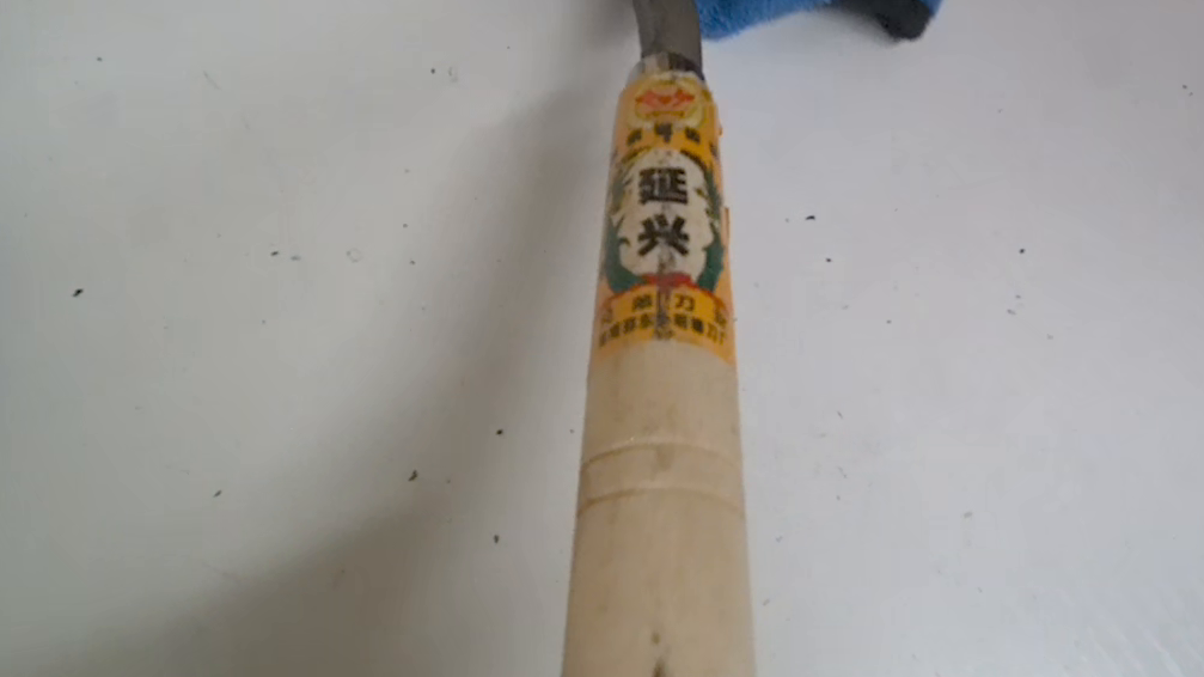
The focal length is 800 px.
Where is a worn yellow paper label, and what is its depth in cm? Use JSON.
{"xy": [665, 276], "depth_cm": 11.2}
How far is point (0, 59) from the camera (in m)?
0.189
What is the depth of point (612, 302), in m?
0.113
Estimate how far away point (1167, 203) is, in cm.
22.9
